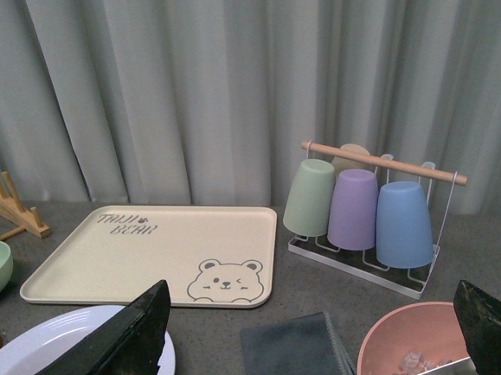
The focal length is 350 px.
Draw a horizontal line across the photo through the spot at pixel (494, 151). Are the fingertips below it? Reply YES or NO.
YES.
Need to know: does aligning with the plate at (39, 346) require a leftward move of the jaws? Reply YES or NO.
YES.
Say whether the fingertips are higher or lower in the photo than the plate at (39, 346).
Higher.
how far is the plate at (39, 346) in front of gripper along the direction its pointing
19.6 cm.
